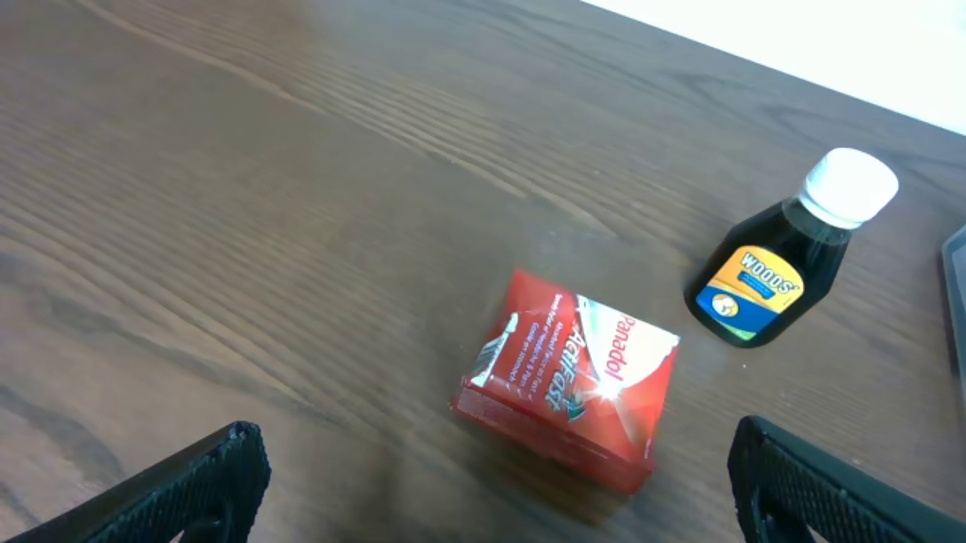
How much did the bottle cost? Can't tell from the photo.
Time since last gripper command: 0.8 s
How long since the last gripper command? It has been 0.8 s since the last gripper command.
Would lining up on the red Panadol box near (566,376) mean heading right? yes
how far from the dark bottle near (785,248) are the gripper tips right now 194 mm
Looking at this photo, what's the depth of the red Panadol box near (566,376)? 205 mm
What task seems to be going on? The gripper seems to be reaching for items on a wooden table, perhaps to pick one up.
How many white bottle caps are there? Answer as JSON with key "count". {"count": 1}
